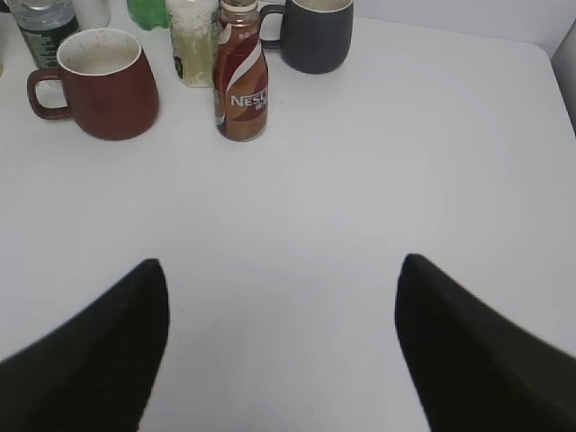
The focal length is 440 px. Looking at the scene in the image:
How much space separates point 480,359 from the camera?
7.7cm

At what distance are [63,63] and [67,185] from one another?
115 mm

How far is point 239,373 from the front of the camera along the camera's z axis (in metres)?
0.333

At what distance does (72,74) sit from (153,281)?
362 millimetres

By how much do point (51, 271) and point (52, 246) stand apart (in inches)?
0.98

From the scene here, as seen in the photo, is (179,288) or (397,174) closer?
(179,288)

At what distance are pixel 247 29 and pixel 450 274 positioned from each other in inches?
11.01

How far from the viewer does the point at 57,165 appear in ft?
1.448

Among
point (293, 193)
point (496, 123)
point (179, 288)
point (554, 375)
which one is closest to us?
point (554, 375)

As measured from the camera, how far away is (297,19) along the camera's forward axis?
509 mm

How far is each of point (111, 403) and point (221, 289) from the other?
29.5cm

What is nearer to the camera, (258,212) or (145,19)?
(258,212)

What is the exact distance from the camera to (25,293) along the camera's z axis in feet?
1.182

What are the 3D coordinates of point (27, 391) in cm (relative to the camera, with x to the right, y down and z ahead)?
(-3.8, 2.8, 6.5)

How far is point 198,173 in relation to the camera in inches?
17.57

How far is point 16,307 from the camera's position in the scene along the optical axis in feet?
1.159

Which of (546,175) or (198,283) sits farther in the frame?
(546,175)

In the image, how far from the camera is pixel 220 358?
0.339 metres

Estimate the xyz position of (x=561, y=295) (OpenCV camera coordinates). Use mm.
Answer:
(238, 84, 390)

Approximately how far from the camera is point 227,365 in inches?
13.24

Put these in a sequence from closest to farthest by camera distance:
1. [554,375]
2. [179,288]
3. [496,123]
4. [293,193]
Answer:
[554,375] < [179,288] < [293,193] < [496,123]

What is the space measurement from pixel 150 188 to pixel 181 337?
0.154 m

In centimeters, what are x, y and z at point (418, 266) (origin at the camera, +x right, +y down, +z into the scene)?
(3.1, 1.6, 10.7)
